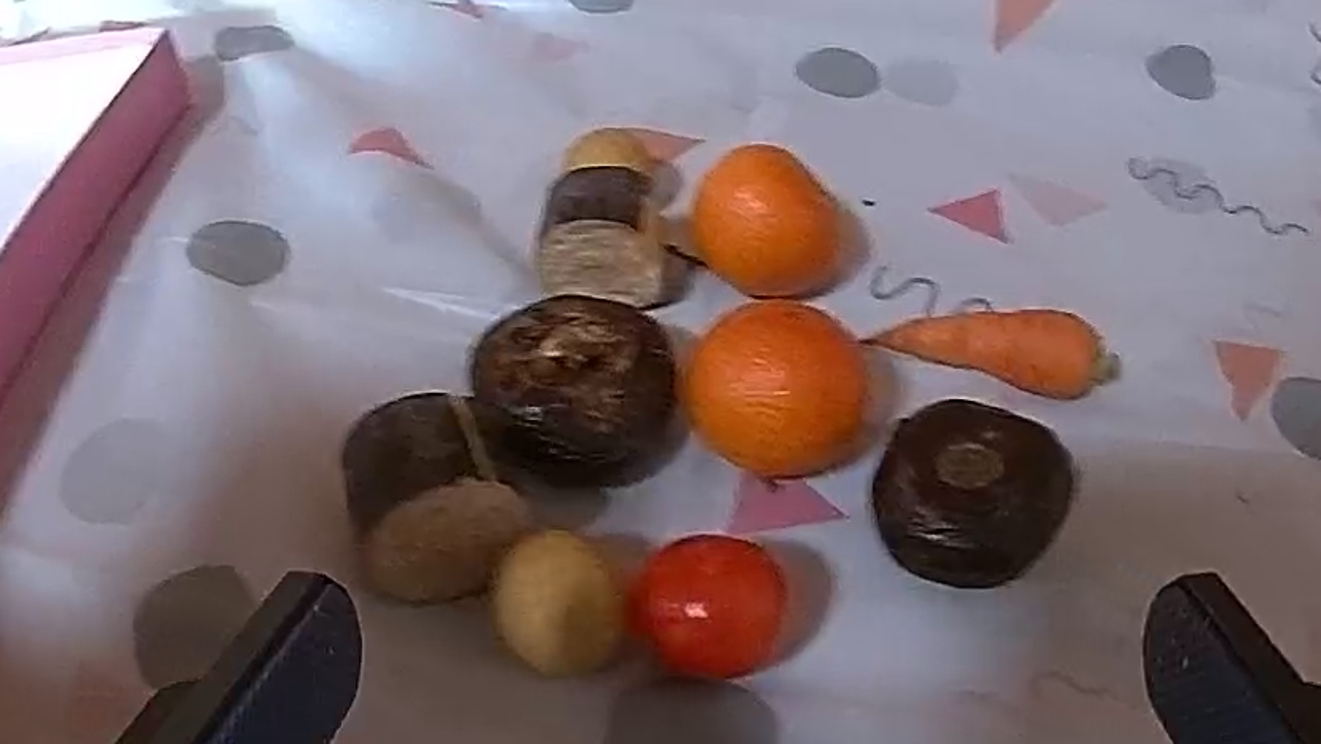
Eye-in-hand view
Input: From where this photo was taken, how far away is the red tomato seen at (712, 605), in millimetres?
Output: Approx. 163 millimetres.
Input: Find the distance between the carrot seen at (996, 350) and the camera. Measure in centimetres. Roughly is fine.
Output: Approx. 23 centimetres.
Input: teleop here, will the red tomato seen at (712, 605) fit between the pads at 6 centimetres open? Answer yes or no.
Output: Yes.
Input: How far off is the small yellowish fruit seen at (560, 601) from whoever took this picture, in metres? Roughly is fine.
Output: Approx. 0.16 metres.
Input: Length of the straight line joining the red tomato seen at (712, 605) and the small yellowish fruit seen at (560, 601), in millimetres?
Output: Approx. 26 millimetres.
